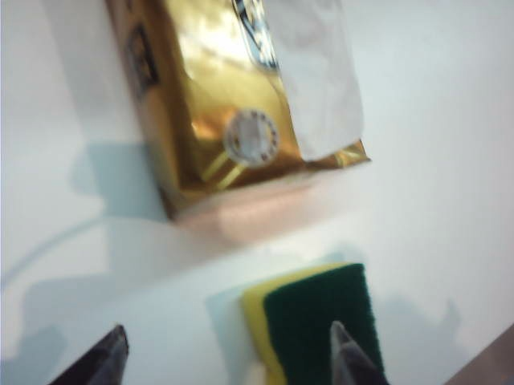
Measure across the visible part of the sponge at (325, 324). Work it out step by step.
Actual size ≈ 7.0 cm
Edges: (254, 342), (372, 313)
Apparent size = √((372 - 254)² + (342 - 313)²) = 122 px
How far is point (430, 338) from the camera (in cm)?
26.7
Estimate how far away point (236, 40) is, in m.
0.153
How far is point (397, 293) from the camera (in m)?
0.260
